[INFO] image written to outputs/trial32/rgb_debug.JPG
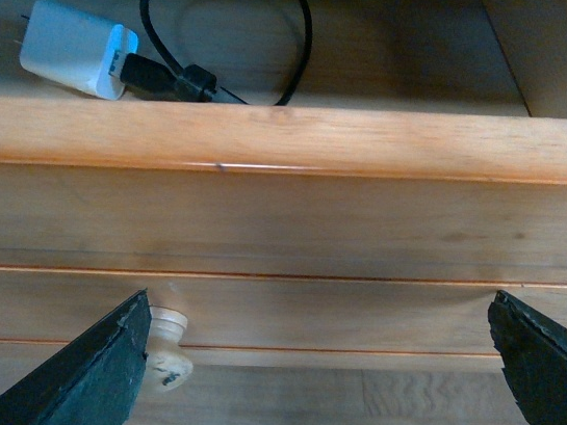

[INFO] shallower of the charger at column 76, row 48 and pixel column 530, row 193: Pixel column 530, row 193
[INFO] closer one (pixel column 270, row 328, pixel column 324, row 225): Pixel column 324, row 225
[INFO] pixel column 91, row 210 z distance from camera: 7.7 cm
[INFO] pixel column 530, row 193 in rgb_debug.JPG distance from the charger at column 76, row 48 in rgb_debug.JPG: 21.1 cm
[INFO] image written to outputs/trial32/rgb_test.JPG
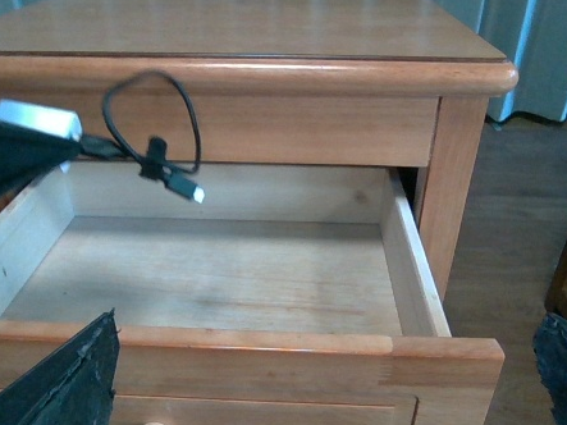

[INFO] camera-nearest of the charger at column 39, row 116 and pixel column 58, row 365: Pixel column 58, row 365
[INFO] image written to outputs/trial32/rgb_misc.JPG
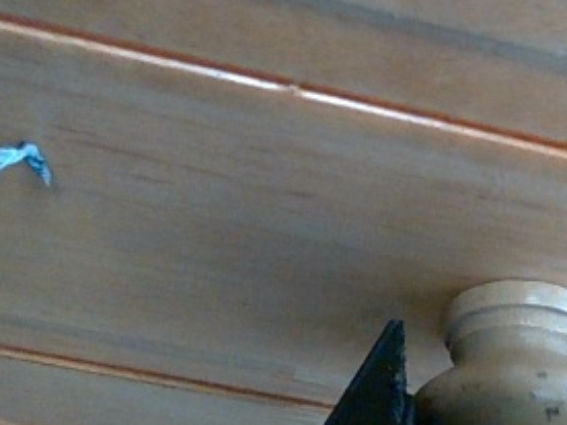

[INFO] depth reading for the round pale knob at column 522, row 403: 8.0 cm
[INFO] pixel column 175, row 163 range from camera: 8.3 cm
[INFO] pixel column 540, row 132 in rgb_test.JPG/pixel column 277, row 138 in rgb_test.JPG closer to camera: Pixel column 277, row 138 in rgb_test.JPG
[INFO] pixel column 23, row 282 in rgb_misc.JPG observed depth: 10.9 cm
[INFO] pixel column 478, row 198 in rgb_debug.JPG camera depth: 7.1 cm
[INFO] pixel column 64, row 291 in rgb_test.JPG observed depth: 45.2 cm
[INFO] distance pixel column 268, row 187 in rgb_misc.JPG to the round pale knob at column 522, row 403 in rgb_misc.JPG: 3.3 cm
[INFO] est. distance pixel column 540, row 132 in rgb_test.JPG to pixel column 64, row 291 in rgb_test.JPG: 149.9 cm
